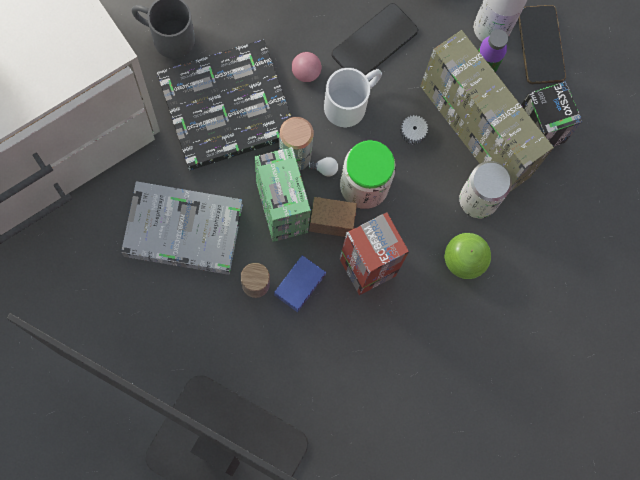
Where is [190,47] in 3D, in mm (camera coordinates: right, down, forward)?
(-220, -327, 1980)

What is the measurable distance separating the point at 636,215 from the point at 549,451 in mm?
424

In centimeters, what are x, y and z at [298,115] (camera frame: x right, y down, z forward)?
(-3.6, -21.1, 197.4)

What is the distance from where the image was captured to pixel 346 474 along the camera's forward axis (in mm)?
1847

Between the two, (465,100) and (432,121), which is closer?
(465,100)

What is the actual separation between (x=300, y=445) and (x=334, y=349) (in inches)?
6.44

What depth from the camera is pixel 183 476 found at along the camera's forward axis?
182.7 centimetres

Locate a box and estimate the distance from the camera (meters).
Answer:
[373,253], 1.727 meters

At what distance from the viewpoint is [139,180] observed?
193.9cm

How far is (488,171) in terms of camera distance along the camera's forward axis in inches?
72.37

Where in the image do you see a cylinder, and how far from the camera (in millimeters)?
(255, 280), 1844 millimeters

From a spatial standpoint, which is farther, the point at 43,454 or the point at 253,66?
the point at 253,66

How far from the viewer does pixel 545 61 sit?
2.004 metres

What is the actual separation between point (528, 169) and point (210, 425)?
645 millimetres

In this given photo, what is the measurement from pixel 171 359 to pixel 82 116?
43.5 centimetres

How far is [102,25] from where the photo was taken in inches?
64.46

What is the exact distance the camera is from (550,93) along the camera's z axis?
187.8 cm

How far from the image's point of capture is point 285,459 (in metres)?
1.839
